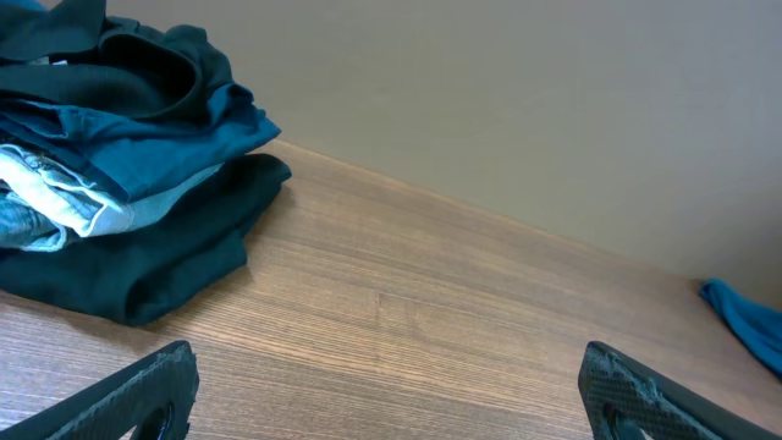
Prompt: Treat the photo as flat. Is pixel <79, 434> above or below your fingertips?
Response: below

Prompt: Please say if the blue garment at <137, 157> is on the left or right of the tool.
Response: left

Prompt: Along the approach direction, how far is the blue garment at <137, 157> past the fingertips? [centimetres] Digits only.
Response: 18.1

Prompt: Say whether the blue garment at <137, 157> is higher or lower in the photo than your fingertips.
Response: higher

